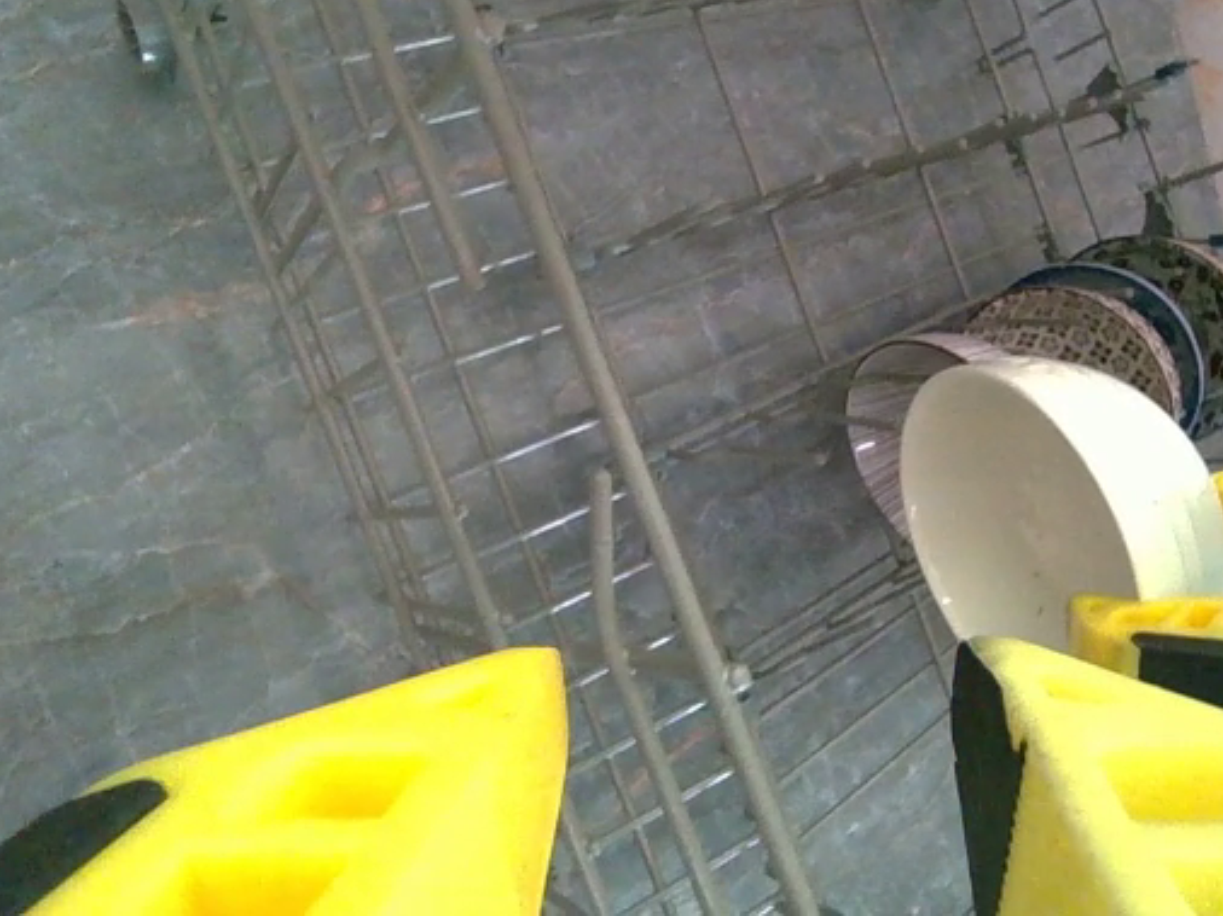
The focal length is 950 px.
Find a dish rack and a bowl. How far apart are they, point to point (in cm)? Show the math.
Dish rack: at (632, 88), depth ~ 46.6 cm
Bowl: at (1057, 487), depth ~ 25.9 cm
Gap across the image ~ 21.6 cm
Depth gap = 46.6 - 25.9 = 20.7 cm
Total distance = sqrt(gap across the image**2 + depth gap**2) = sqrt(21.6**2 + 20.7**2) = 29.9 cm
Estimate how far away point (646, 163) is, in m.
0.462
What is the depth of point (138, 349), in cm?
33.0
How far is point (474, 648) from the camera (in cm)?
36.9
